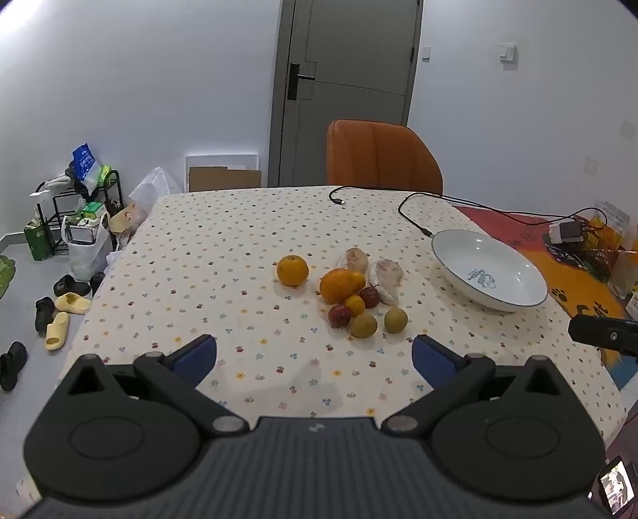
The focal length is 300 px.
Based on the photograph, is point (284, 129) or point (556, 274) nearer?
point (556, 274)

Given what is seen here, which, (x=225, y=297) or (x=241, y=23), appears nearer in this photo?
(x=225, y=297)

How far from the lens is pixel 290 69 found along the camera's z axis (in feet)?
4.787

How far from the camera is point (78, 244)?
128.1 centimetres

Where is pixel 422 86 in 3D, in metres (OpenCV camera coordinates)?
(0.668, -1.127, 1.530)

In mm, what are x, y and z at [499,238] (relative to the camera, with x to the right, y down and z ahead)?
(421, -64, 587)

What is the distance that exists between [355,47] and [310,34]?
293 millimetres

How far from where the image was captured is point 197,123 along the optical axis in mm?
1525

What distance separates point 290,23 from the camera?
1.286m

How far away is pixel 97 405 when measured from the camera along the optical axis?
0.177ft

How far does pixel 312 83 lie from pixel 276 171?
0.606 metres

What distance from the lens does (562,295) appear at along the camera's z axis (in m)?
0.421

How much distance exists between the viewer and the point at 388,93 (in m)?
1.643

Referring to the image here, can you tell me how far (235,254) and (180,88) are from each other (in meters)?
1.556

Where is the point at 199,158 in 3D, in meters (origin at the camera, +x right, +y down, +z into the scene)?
(-0.709, -0.657, 1.621)

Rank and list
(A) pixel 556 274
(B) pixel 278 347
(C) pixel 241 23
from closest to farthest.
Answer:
(B) pixel 278 347 < (A) pixel 556 274 < (C) pixel 241 23

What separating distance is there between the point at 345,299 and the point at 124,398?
0.287 meters

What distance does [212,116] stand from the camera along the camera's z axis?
152.6cm

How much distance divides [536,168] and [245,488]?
126.5 cm

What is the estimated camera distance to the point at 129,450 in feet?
0.140

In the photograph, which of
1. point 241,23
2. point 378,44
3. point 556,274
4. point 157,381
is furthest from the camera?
point 378,44

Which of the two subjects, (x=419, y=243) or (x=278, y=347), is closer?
(x=278, y=347)

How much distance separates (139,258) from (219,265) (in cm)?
12.9
